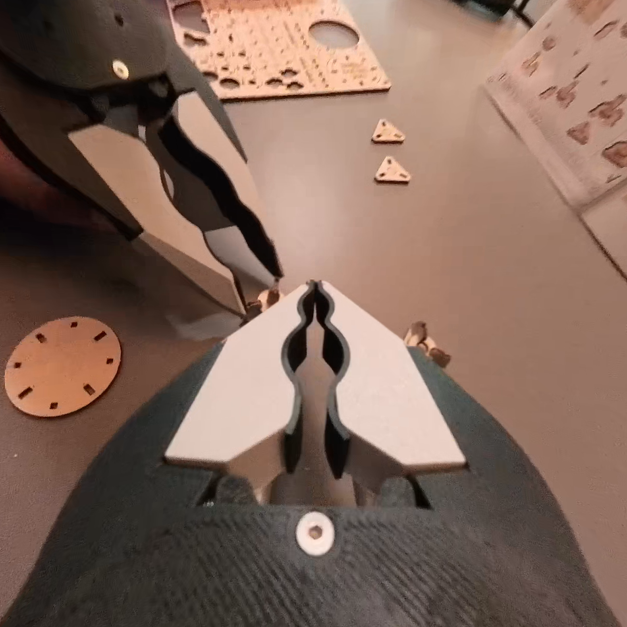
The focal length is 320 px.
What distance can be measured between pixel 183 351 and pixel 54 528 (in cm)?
13.1

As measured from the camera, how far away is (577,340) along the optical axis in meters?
0.215

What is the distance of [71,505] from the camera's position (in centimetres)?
5.7

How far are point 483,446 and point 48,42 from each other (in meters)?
0.184

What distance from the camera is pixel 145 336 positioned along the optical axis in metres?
0.182

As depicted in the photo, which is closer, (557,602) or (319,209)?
(557,602)

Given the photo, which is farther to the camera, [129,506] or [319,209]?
[319,209]

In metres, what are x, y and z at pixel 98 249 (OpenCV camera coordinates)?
(-0.134, -0.040, 0.201)

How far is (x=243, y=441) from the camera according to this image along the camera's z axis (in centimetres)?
6.8

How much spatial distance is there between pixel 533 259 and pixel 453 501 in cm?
24.2

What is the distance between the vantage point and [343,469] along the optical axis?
0.077m

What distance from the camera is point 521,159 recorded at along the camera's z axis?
0.288 metres

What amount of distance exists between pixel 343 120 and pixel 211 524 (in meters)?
0.308

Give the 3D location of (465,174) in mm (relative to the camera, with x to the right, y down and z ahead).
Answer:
(129, -118, 271)

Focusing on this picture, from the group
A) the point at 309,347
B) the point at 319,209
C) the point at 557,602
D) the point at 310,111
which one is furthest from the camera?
the point at 310,111

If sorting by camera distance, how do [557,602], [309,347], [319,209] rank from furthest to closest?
1. [319,209]
2. [309,347]
3. [557,602]

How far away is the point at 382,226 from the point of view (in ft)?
0.775

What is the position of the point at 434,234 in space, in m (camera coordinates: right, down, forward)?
(0.091, -0.059, 0.239)

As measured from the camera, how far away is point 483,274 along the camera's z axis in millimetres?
229

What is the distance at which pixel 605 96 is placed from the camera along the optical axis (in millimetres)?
249

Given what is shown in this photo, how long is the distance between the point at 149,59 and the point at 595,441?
30.5cm

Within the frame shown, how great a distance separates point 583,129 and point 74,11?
345 mm
